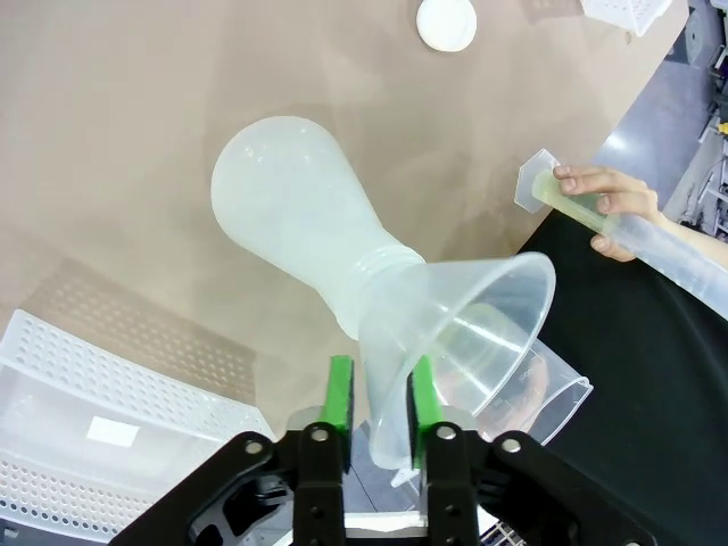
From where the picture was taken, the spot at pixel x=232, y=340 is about 0.36 meters away.
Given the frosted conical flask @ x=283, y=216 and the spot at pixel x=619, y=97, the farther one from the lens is the spot at pixel x=619, y=97.
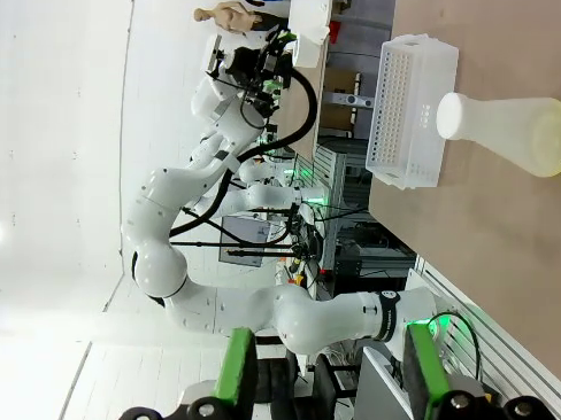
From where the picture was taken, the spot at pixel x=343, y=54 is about 3.89 meters away.
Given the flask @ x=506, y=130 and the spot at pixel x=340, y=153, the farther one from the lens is the spot at pixel x=340, y=153.
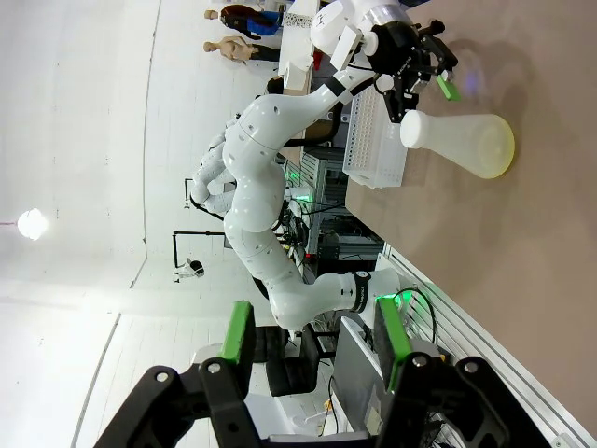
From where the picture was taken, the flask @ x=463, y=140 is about 0.42 meters away.
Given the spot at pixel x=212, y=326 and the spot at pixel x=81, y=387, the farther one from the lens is the spot at pixel x=212, y=326.
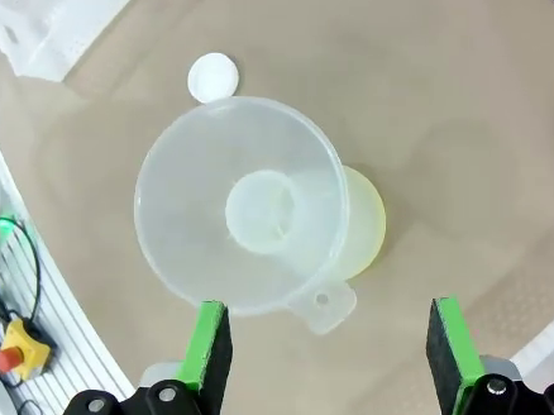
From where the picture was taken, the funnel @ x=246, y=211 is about 0.26 meters away.
